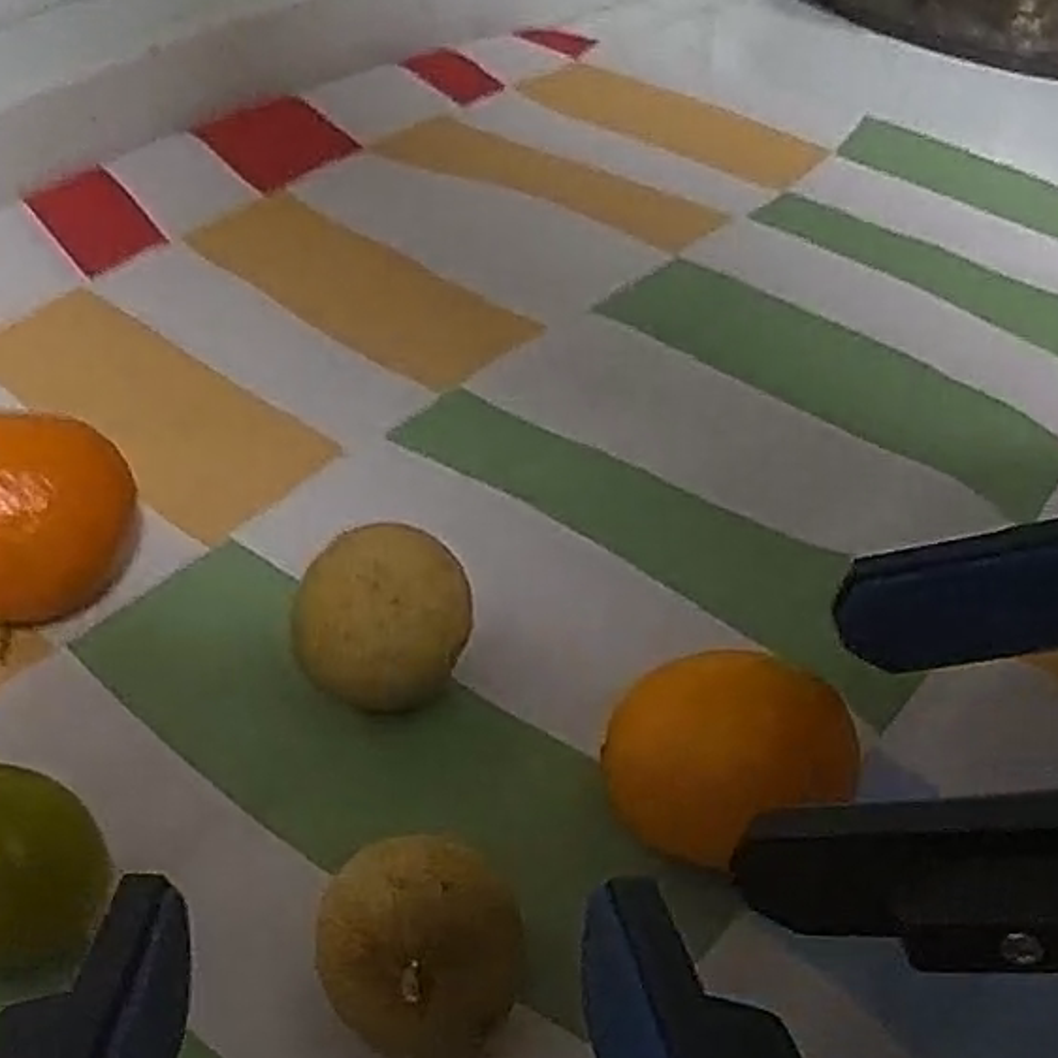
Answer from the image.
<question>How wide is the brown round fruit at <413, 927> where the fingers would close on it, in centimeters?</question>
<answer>2.6</answer>
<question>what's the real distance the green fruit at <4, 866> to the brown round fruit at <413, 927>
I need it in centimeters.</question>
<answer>5.4</answer>
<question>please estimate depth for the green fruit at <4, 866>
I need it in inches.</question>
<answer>5.6</answer>
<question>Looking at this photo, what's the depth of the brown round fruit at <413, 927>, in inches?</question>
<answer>5.1</answer>
